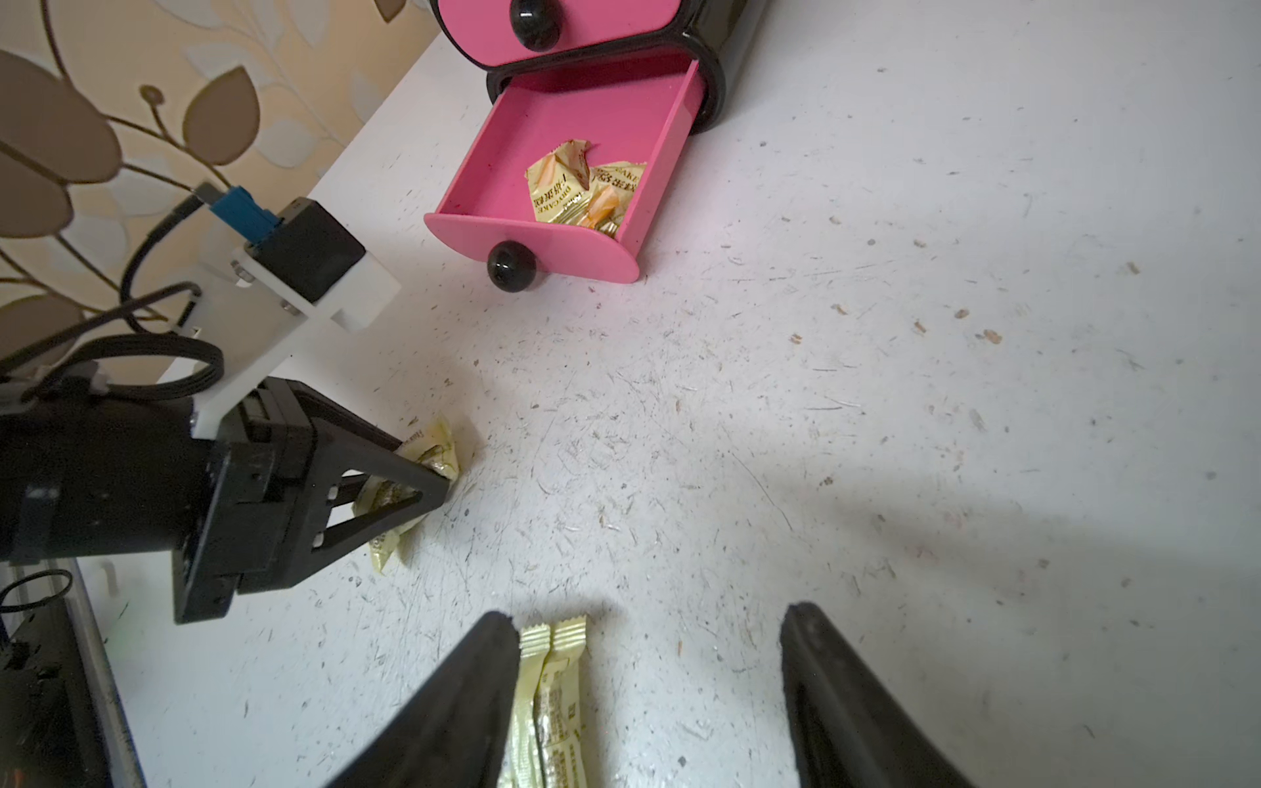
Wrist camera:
Question: Give me the width of the knob located at [514, 264], please.
(1) 0.030m
(2) 0.012m
(3) 0.019m
(4) 0.007m
Answer: (1) 0.030m

Question: Which one is less deep in the scene, the pale yellow packet located at [558, 718] or the knob located at [514, 264]?
(1) the pale yellow packet
(2) the knob
Answer: (1) the pale yellow packet

